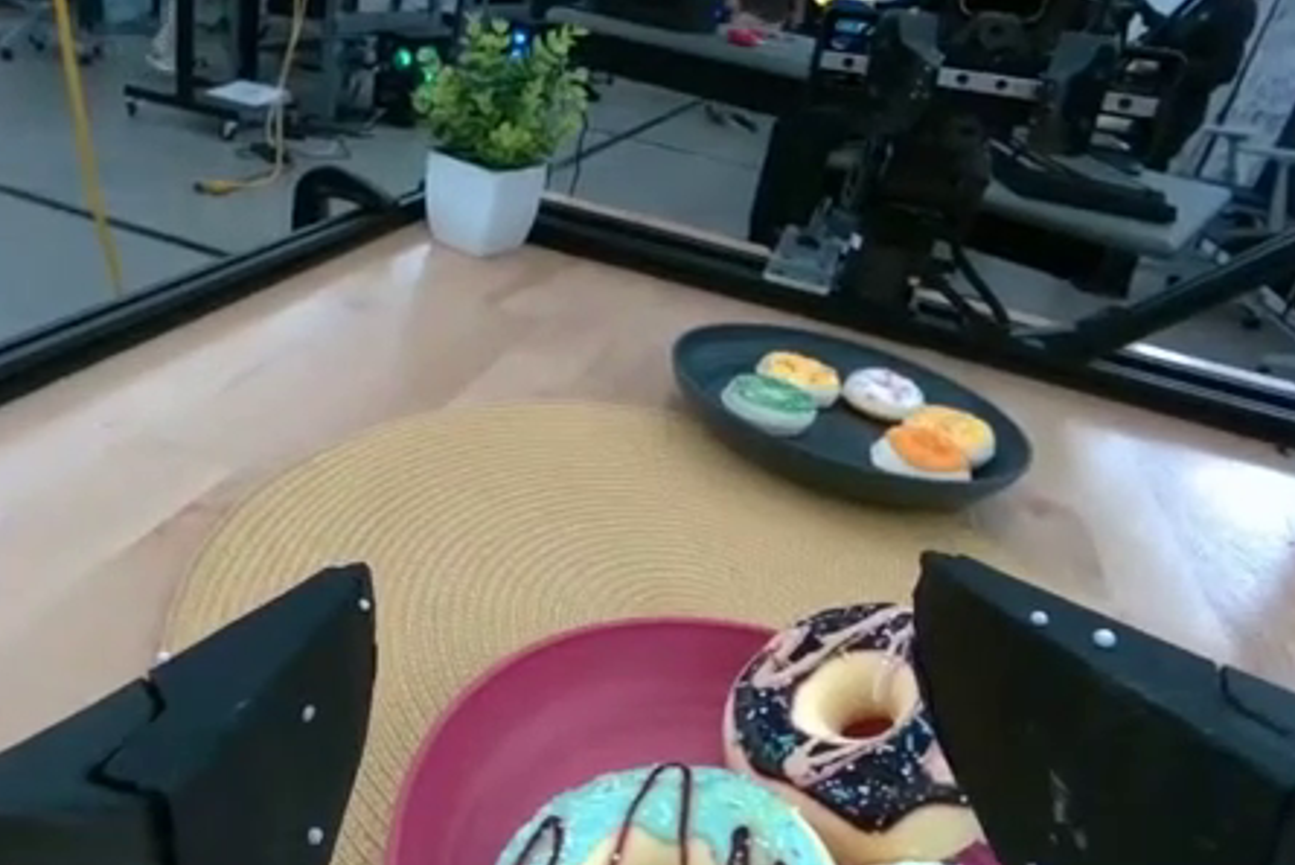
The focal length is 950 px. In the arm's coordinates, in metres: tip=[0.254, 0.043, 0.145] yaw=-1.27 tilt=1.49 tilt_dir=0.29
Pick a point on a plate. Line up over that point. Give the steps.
Plate: at (481, 755)
Spot straight below the gripper: below the picture
Gap right in the picture ≈ -0.005 m
Gap up in the picture ≈ 0.112 m
Picture right, in the arm's axes = (cos(yaw), sin(yaw)) = (cos(-1.27), sin(-1.27)) = (0.296, -0.955)
Picture up, in the arm's axes = (-sin(yaw), cos(yaw)) = (0.955, 0.296)
Move = gap right × picture right + gap up × picture up = -0.005 × (0.296, -0.955) + 0.112 × (0.955, 0.296) = (0.105, 0.038) m
New position = tip + move = (0.254, 0.043) + (0.105, 0.038) = (0.359, 0.081) m
Distance to move = √(0.105² + 0.038²) = 0.112 m
Already lined up (within 0.02 m)? 0.112 ≥ 0.02, so no
